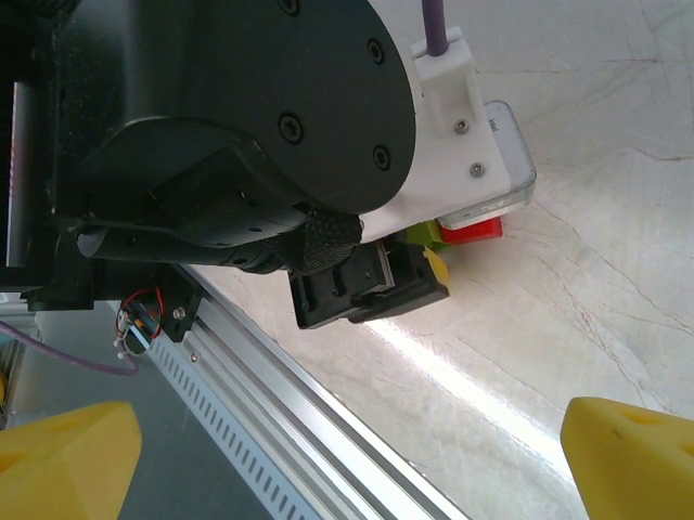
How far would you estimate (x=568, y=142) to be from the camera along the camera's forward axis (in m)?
0.242

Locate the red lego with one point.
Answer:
(474, 230)

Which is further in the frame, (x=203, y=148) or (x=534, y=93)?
(x=534, y=93)

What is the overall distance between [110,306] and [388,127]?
1.865 feet

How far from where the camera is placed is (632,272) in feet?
0.724

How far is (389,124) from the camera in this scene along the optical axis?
10.4 centimetres

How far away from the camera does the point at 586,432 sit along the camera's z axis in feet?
0.277

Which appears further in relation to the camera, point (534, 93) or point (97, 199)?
point (534, 93)

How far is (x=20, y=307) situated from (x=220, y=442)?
50.5cm

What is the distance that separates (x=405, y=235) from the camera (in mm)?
210

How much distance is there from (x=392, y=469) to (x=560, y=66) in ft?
0.927

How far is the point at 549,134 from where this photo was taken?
24.9 cm

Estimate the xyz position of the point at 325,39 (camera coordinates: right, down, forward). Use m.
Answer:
(-0.003, -0.048, 0.092)

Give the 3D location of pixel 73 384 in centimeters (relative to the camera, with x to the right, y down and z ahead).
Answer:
(-39.3, 17.9, 61.7)

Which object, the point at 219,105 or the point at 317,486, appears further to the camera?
the point at 317,486

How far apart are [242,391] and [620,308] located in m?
0.312

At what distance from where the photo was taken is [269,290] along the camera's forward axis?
0.383 meters

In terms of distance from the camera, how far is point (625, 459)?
74 millimetres
